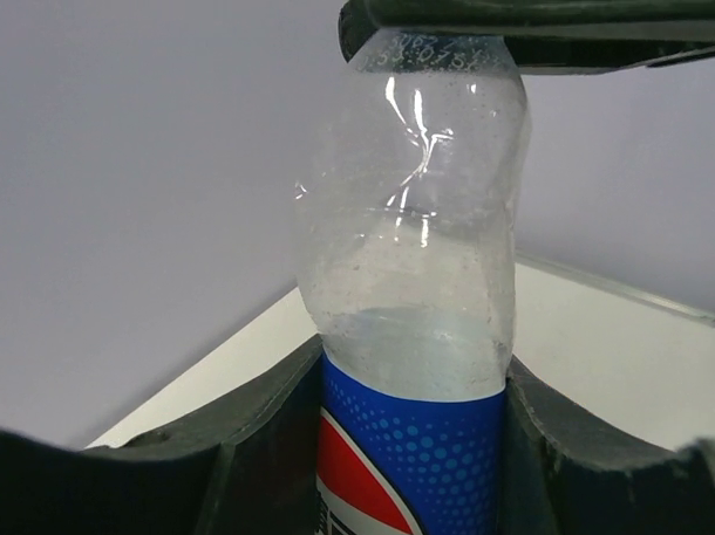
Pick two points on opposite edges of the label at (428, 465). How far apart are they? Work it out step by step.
Physical span ≈ 3.8 cm
Endpoints: (317, 459), (497, 470)
Apparent span = √((497 - 317)² + (470 - 459)²) = 180 px
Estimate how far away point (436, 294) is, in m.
0.091
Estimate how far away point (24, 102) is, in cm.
52.0
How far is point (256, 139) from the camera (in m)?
0.762
